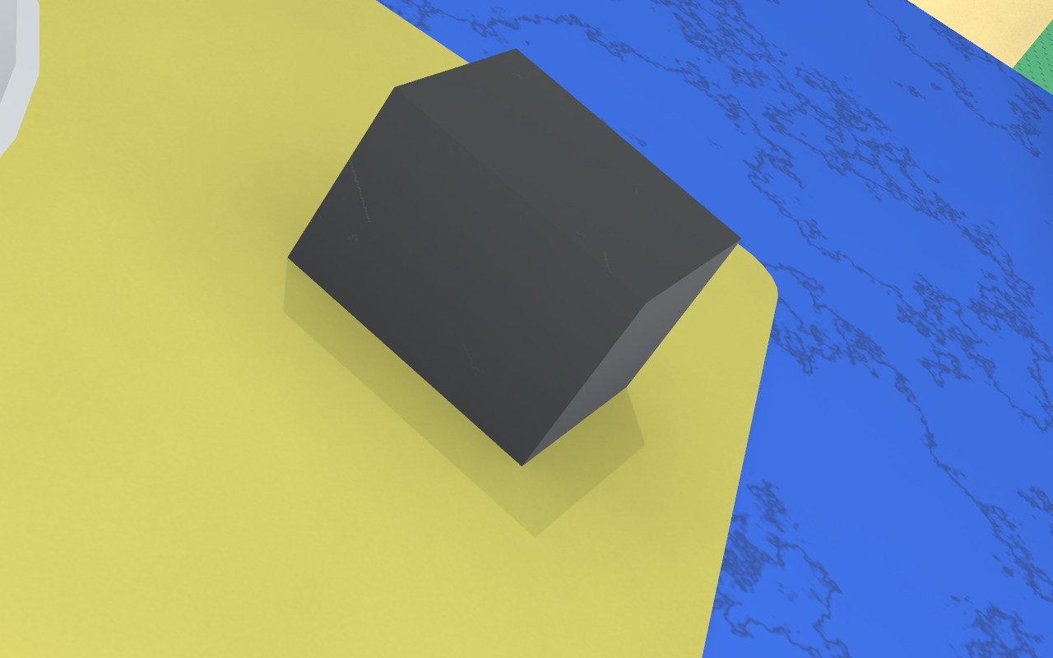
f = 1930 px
Question: Depth of the block at [510, 247] from the viewer (mm)?
Answer: 319 millimetres

Question: Depth of the point at [593, 362] from the viewer (mm)?
Answer: 318 millimetres

Question: Depth of the point at [511, 632] from the viewer (mm)?
Answer: 293 millimetres

Question: Depth of the point at [104, 38] from the viewer (mm)?
Answer: 361 millimetres

